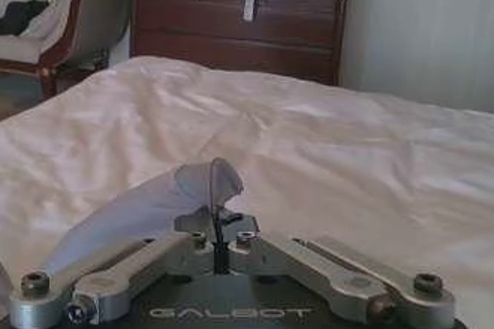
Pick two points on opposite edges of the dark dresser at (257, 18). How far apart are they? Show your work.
Physical size: about 114.5 cm
Opposite edges: (133, 6), (343, 27)
Size in the image = sqrt((343 - 133)^2 + (27 - 6)^2) = 211 px
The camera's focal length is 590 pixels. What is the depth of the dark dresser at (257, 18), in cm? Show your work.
Distance from the camera = focal length * physical size / size in the image = 590 * 114.5 / 211 = 320.2 cm
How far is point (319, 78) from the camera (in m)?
3.058
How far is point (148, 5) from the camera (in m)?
3.266
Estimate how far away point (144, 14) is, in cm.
328.7
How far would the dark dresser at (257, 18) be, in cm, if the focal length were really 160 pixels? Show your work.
Distance from the camera = focal length * physical size / size in the image = 160 * 114.5 / 211 = 86.8 cm
